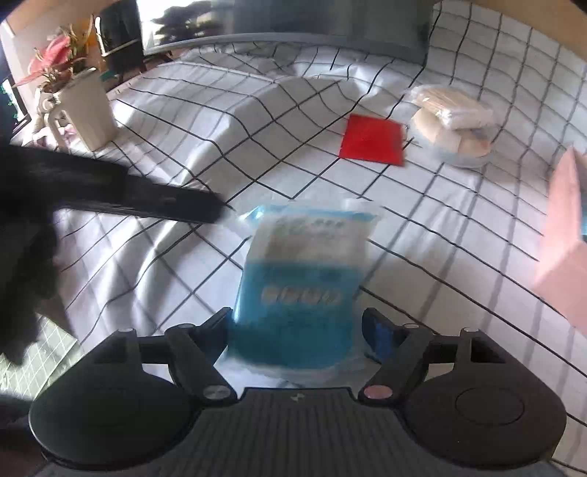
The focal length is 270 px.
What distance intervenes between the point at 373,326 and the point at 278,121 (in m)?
0.274

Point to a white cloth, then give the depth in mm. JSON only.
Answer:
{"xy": [257, 121], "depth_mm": 292}

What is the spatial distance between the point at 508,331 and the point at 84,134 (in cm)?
60.0

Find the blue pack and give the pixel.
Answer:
(301, 279)

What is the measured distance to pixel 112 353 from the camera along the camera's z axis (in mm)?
69

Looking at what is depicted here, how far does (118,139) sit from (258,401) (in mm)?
488

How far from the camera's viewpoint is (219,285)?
20.8 centimetres

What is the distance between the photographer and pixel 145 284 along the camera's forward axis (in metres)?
0.211

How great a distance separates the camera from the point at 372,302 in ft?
0.605

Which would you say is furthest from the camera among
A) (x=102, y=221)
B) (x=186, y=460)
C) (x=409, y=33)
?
(x=102, y=221)

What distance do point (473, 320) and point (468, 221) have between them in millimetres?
98

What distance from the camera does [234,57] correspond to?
1.313 ft

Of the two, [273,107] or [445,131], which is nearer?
[445,131]

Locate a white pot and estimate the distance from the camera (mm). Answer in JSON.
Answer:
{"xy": [88, 110], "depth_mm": 299}

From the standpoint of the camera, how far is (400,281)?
0.628ft

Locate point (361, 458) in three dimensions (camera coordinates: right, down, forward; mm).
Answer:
(11, 36, 37)

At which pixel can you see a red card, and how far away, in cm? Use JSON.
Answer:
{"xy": [372, 141], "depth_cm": 29.0}

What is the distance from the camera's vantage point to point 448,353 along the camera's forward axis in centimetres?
8.2

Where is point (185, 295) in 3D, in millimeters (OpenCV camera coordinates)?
(-93, 33, 206)

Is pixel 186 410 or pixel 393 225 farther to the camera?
pixel 393 225

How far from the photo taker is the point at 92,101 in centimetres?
29.8
